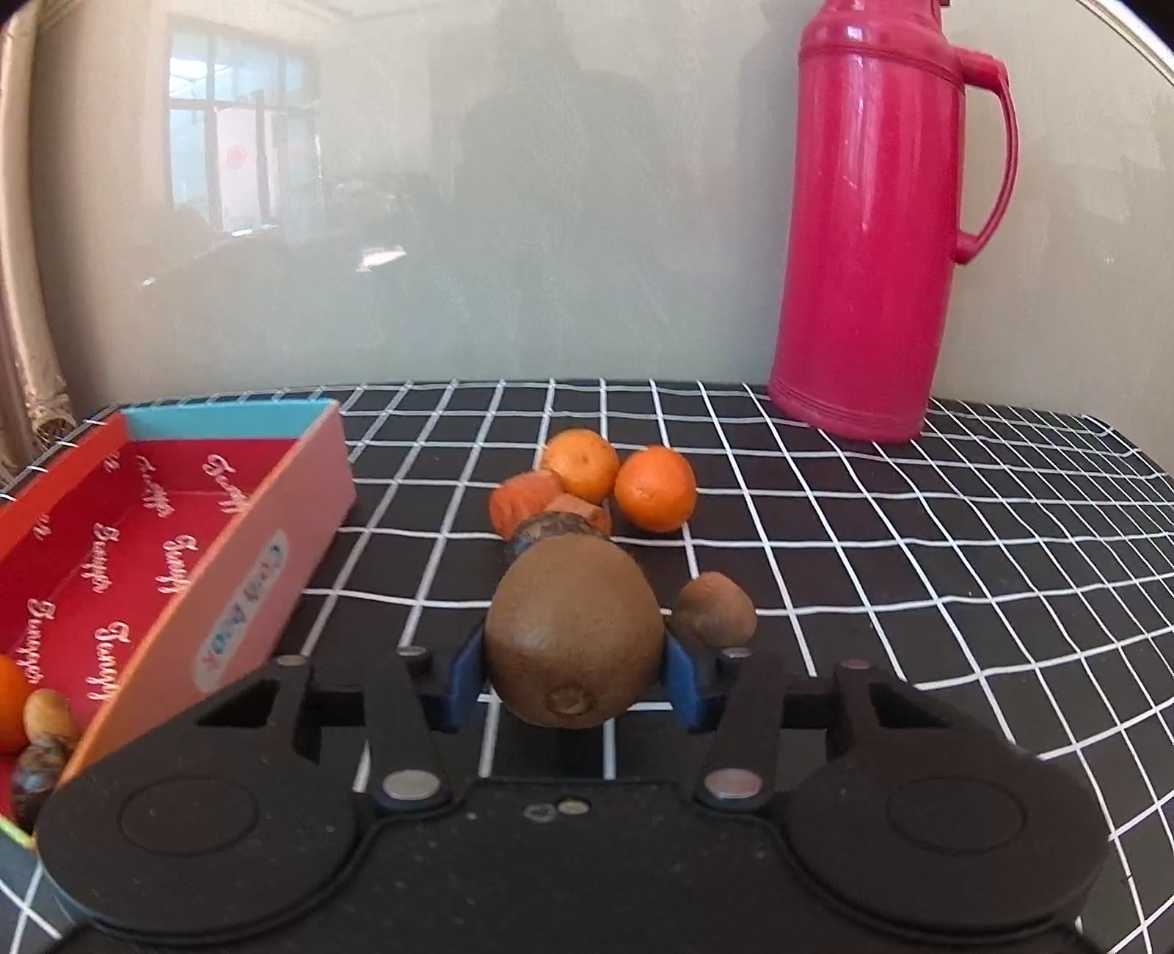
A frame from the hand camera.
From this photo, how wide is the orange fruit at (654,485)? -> Close to 3.8cm.
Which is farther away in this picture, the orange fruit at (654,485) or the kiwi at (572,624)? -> the orange fruit
